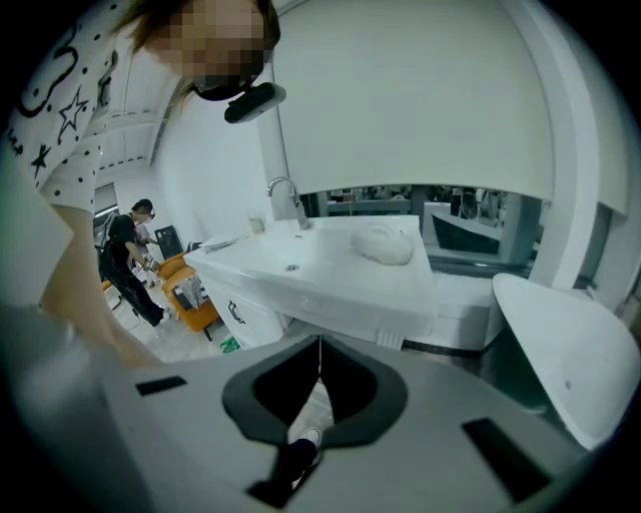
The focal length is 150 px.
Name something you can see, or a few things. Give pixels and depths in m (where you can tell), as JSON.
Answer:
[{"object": "black handle", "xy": [236, 312], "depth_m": 0.574}, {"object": "white sink counter", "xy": [331, 277], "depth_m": 0.328}, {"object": "white chair", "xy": [562, 350]}, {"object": "white cloth", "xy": [383, 242], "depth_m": 0.317}, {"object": "white cabinet", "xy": [263, 319], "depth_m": 0.463}, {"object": "faucet", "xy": [302, 214], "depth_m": 0.650}]

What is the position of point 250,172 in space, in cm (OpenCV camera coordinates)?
(-42.4, -49.2, 79.1)

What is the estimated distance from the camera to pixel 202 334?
1009mm

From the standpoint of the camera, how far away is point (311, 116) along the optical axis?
0.65 meters

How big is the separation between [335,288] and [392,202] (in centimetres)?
118.6

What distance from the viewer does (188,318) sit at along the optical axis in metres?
0.84

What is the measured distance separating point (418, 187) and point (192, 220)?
2277 millimetres

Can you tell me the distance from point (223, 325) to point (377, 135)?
167.3 cm

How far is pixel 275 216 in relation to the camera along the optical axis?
87.2 centimetres

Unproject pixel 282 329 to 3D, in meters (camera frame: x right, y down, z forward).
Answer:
(-0.123, 0.237, 0.443)

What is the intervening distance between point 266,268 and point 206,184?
1108mm

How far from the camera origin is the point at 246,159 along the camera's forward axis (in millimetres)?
763

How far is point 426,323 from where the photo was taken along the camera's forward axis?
6.08 inches

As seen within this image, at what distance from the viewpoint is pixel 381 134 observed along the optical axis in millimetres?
557

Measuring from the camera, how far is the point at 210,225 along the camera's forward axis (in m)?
1.30

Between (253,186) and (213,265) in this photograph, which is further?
(253,186)

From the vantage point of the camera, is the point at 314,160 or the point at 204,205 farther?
the point at 204,205

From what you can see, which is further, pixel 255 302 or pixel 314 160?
pixel 314 160
